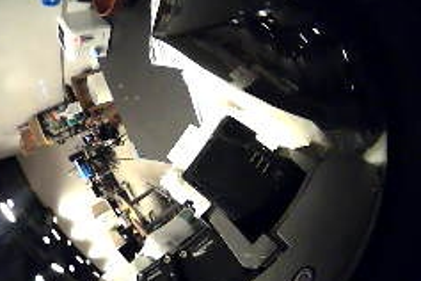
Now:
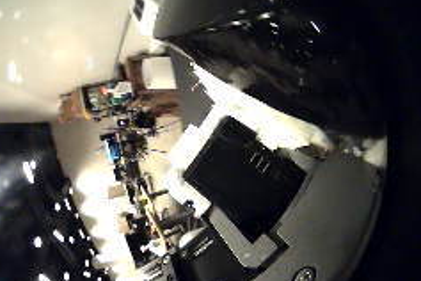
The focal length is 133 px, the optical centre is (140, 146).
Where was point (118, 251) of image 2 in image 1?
[118, 265]
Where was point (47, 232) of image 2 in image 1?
[44, 267]
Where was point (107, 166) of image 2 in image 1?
[83, 186]
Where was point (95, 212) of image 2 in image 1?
[84, 235]
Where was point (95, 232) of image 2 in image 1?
[92, 253]
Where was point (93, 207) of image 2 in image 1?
[81, 230]
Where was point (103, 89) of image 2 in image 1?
[55, 114]
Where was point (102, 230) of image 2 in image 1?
[99, 249]
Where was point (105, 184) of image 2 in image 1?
[87, 204]
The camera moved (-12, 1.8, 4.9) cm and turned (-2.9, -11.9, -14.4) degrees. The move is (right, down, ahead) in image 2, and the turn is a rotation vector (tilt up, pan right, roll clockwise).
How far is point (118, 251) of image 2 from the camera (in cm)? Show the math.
Same point in image 1: (118, 265)
Lens distortion: too large to triangulate
Depth ≈ 571.2 cm
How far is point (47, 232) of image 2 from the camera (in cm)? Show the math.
Same point in image 1: (44, 267)
Lens distortion: too large to triangulate
Depth ≈ 327.5 cm
